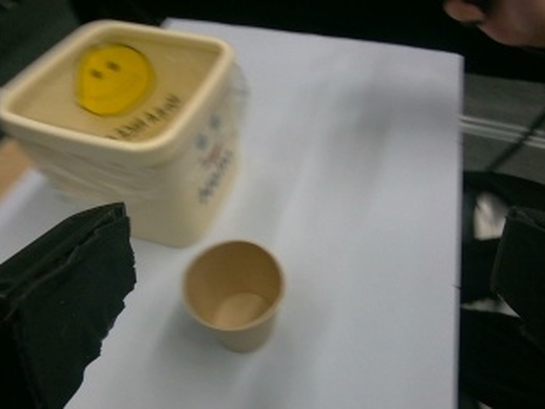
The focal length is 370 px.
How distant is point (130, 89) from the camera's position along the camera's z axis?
0.404 m

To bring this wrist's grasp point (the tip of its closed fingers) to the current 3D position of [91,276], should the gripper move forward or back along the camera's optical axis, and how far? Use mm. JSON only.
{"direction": "back", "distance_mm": 39}

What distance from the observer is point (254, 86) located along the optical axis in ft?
1.771

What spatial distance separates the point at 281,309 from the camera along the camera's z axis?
33.7cm

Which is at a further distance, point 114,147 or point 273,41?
point 273,41

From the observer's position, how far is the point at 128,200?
31.7 cm

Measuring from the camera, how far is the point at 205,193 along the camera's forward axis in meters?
0.357

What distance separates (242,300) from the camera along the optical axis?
13.40 inches

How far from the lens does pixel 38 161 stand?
0.312 m

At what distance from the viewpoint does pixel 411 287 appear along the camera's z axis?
34.4cm

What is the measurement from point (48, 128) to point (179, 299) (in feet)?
0.592

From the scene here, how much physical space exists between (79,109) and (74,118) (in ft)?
0.037

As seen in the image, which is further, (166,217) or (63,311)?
(166,217)

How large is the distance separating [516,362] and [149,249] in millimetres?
348

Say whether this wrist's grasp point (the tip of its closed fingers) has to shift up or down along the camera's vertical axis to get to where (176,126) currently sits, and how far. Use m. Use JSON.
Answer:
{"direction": "up", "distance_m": 0.065}

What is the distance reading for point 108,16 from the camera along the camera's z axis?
1.355 m

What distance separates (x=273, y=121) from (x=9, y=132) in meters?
0.294

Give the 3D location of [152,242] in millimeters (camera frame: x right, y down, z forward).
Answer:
(-125, 40, 387)

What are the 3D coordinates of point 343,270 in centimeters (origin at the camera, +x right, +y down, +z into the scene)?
(6.9, 6.4, 35.7)

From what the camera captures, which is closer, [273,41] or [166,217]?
[166,217]

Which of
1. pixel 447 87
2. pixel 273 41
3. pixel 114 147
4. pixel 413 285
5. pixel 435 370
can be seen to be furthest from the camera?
pixel 273 41

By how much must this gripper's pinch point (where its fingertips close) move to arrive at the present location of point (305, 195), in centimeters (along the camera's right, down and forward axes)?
(2.6, -1.8, 30.2)

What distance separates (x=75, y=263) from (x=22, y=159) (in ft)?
1.742

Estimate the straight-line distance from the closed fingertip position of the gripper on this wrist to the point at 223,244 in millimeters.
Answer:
183

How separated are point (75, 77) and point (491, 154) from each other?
4.252 ft

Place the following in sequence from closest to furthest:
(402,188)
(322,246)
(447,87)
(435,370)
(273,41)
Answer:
1. (435,370)
2. (322,246)
3. (402,188)
4. (447,87)
5. (273,41)

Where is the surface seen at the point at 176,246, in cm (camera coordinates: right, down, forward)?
(-9.8, 4.3, 37.8)
